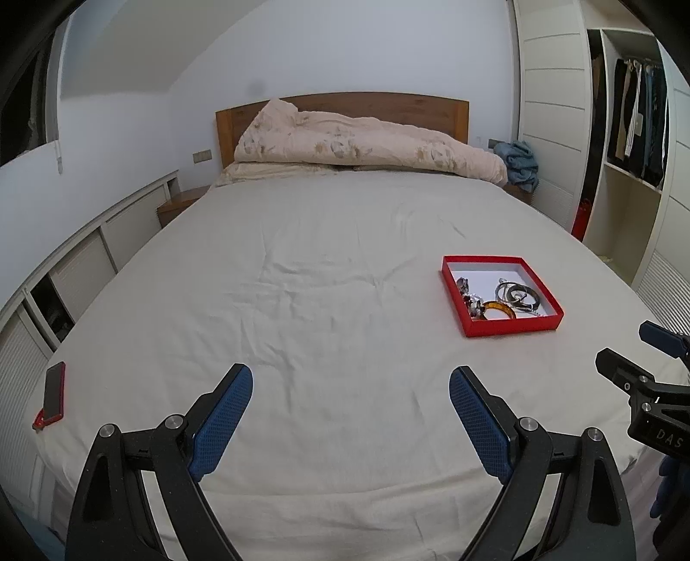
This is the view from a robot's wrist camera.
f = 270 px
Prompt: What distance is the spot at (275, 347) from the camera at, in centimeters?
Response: 40.2 centimeters or so.

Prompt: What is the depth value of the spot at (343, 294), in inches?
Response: 19.9 inches from the camera.

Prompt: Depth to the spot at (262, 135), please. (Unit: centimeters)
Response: About 133.9 centimeters from the camera.

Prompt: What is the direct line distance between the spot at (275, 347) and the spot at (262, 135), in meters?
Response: It's about 1.459 meters.

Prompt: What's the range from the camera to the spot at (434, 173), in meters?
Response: Estimated at 1.406 meters.

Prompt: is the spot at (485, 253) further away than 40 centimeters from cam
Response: Yes.

